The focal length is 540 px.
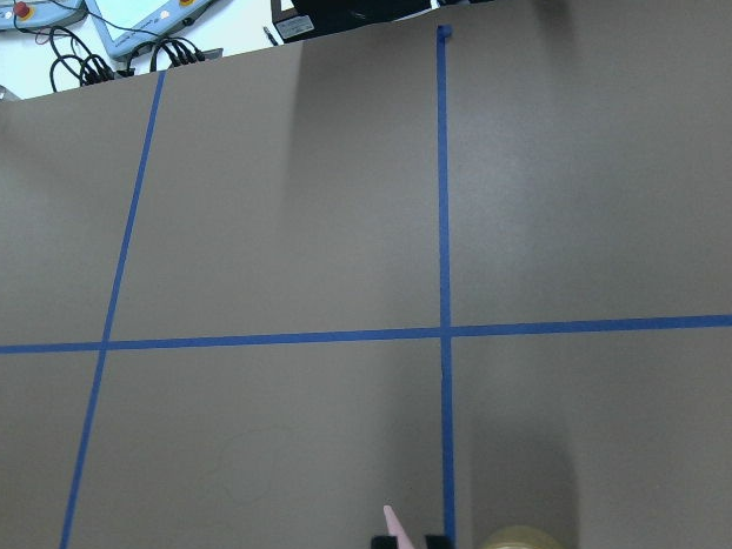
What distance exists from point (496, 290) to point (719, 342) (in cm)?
18.6

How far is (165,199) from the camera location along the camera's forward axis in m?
0.684

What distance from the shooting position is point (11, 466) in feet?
2.016

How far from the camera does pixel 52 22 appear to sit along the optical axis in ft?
3.392

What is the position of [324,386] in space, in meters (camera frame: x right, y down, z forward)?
(-0.041, 0.110, 0.537)

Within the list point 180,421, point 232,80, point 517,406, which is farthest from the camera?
point 232,80

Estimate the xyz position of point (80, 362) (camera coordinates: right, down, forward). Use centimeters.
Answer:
(-33.3, 10.3, 63.6)

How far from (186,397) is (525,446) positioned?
1.134 ft

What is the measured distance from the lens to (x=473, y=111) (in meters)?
0.593

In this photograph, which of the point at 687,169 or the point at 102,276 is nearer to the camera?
the point at 687,169

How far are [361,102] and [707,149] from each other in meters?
0.362

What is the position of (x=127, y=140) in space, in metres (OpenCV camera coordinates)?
(-0.325, -0.183, 0.740)

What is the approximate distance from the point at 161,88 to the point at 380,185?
37.6cm

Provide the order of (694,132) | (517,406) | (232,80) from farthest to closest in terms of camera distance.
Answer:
(232,80) > (694,132) > (517,406)

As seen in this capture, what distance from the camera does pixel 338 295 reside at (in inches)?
22.28

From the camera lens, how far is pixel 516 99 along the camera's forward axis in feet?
1.910

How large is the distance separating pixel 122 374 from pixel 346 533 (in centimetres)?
30.9

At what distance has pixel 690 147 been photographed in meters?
0.509

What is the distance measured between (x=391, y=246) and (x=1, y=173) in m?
0.620

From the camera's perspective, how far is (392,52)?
2.147 ft

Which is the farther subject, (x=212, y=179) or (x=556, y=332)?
(x=212, y=179)

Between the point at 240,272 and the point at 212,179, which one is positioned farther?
the point at 212,179

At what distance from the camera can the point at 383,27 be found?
67.3 centimetres
